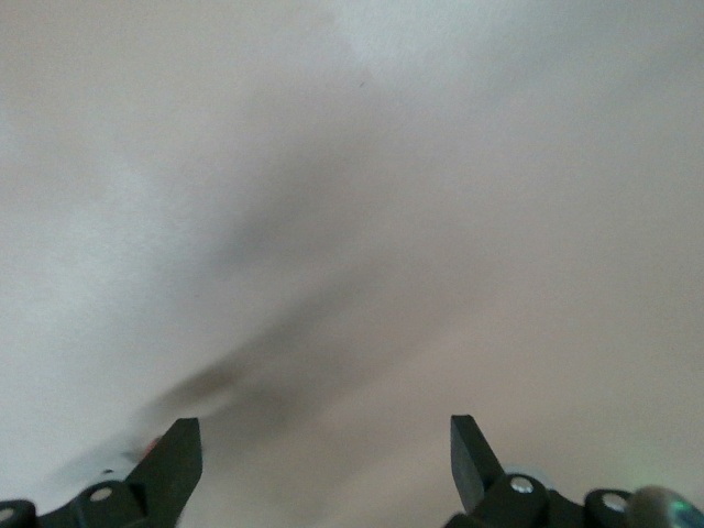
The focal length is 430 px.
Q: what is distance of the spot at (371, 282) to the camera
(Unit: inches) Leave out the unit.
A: 16.0
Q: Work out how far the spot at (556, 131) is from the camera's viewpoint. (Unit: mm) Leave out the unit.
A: 343
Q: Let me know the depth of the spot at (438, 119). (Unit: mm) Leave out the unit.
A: 342
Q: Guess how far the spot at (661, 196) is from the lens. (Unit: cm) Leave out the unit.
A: 36.4
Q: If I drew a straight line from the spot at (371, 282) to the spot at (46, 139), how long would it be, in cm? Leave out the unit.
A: 30.5
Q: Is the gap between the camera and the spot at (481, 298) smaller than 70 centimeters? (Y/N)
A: Y
